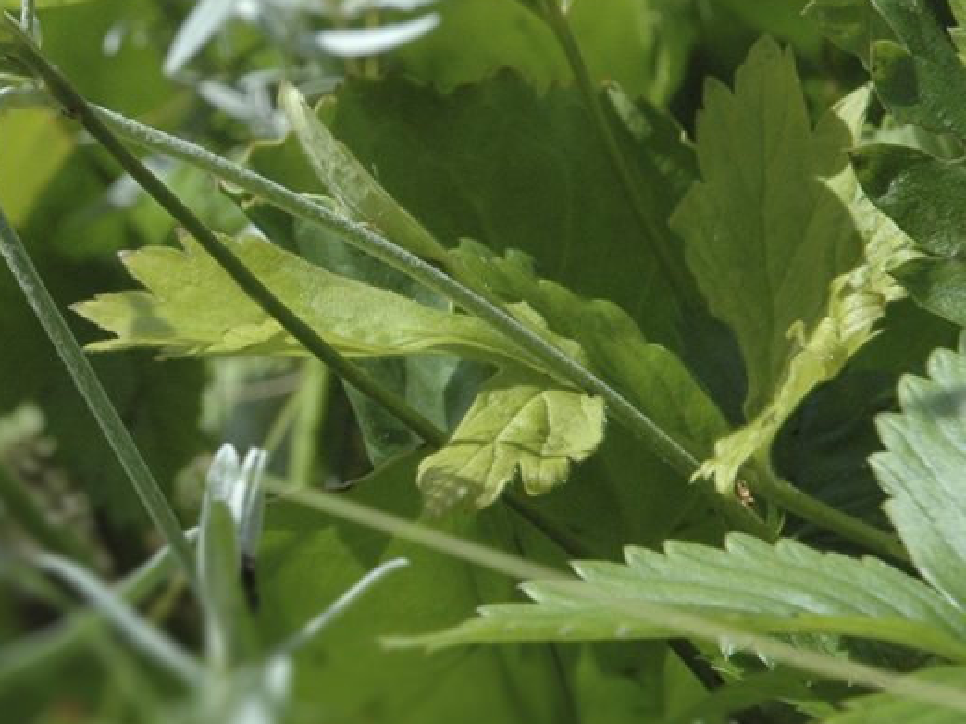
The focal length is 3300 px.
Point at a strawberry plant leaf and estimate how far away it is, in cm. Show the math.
Location: (243, 326)
Edge pixels: (84, 300), (524, 356)
Span in pixels = √((524 - 84)² + (356 - 300)²) = 444 px
True span ≈ 2.9 cm
Depth = focal length × true span / span in pixels = 3300 × 2.9 / 444 = 21.6 cm
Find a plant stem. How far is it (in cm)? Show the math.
Location: (439, 287)
Edge pixels: (95, 110), (755, 521)
Span in pixels = √((755 - 95)² + (521 - 110)²) = 778 px
True span ≈ 4.9 cm
Depth = focal length × true span / span in pixels = 3300 × 4.9 / 778 = 20.8 cm
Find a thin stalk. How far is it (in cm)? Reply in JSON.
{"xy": [56, 326], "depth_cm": 20.3}
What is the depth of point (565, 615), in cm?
19.9
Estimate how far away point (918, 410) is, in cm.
21.5
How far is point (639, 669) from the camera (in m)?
0.228
